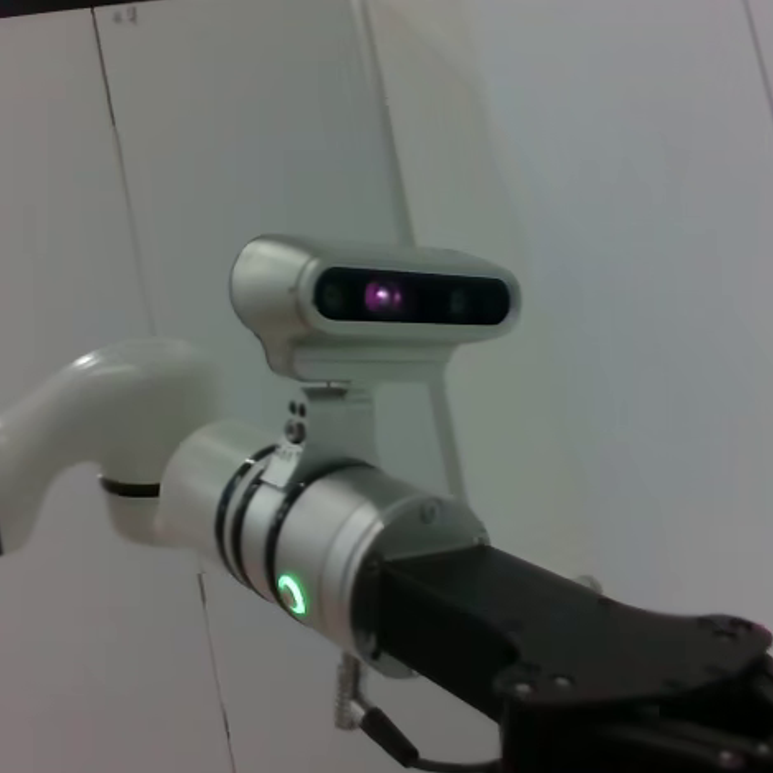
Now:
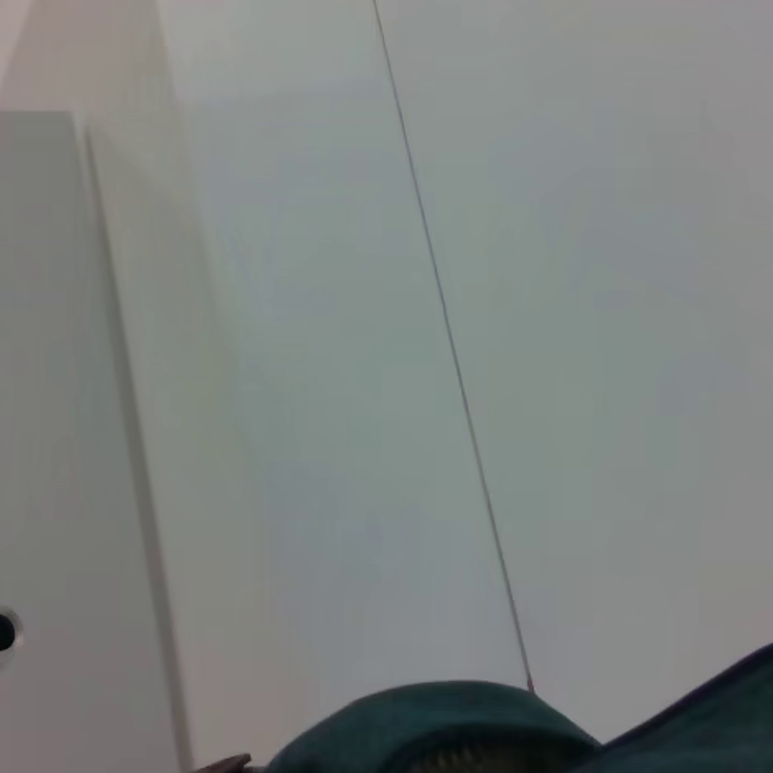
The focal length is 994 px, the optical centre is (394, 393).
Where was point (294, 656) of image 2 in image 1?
[594, 565]
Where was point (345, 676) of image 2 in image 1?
[654, 593]
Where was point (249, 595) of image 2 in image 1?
[543, 496]
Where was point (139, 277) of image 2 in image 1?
[414, 155]
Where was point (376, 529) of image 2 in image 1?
[689, 434]
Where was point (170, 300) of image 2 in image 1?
[447, 178]
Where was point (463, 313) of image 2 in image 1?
out of view
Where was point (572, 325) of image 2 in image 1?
out of view
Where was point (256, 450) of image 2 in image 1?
[544, 340]
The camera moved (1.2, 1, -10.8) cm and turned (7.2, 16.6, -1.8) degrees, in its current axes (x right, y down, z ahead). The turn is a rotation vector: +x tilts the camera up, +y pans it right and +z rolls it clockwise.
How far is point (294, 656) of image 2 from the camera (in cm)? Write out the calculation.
In image 1: (594, 565)
Lens distortion: small
With the camera's turn undone = (594, 565) rotated by (-7.2, -16.6, 1.8) degrees = (297, 696)
Parallax in y = 696 - 656 = 40 px
Pixels from centre = 696 - 393 = 303 px
Depth = (focal length * move down - pixels from centre * move ahead) / parallax = (994 * 1 - 303 * (-10.8)) / 40 = (994 - (-3272.4)) / 40 = 4266.4 / 40 = 106.7 cm
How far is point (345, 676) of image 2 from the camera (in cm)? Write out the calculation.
In image 1: (654, 593)
Lens distortion: small
With the camera's turn undone = (654, 593) rotated by (-7.2, -16.6, 1.8) degrees = (355, 723)
Parallax in y = 723 - 676 = 47 px
Pixels from centre = 723 - 393 = 330 px
Depth = (focal length * move down - pixels from centre * move ahead) / parallax = (994 * 1 - 330 * (-10.8)) / 47 = (994 - (-3564)) / 47 = 4558 / 47 = 97.0 cm
